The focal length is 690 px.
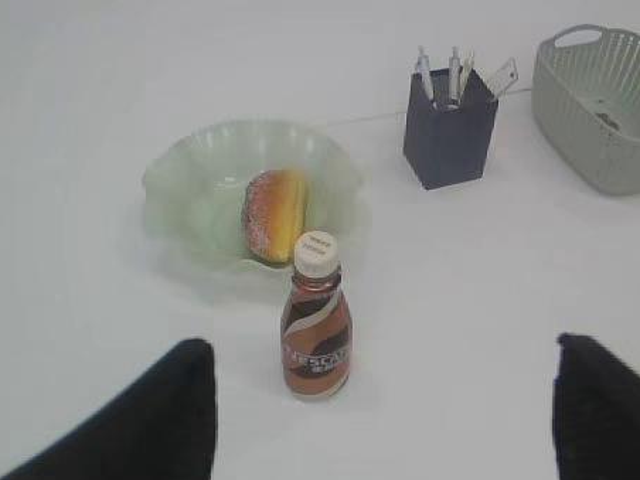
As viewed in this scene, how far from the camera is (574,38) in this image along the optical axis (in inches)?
38.87

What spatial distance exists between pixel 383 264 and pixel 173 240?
204mm

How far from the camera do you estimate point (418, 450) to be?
56.2 cm

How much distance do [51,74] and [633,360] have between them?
2.500 feet

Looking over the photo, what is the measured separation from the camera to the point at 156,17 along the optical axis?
1011 mm

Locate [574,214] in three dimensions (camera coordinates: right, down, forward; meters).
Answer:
(0.277, -0.027, 0.741)

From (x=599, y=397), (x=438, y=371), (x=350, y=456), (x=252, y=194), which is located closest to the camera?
(x=599, y=397)

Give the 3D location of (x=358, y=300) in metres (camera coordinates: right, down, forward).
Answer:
(0.037, 0.058, 0.665)

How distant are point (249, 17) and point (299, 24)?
7.5 centimetres

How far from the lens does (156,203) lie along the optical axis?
69.0 cm

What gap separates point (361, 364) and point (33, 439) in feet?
0.875

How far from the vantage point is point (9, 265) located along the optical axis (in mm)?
701

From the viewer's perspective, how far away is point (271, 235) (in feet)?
2.160

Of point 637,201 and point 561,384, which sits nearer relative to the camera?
point 561,384

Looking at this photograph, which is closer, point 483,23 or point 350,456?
point 350,456

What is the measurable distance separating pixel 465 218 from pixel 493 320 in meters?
0.133

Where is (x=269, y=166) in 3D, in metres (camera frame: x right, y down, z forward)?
(-0.055, -0.081, 0.768)

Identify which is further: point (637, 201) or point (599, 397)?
point (637, 201)

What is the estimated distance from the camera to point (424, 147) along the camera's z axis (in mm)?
745

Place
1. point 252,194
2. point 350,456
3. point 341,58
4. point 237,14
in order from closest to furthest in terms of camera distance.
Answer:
1. point 350,456
2. point 252,194
3. point 341,58
4. point 237,14

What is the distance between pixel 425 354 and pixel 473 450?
3.74 inches

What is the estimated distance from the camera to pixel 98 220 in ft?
2.429

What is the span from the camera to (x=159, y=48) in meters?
0.957
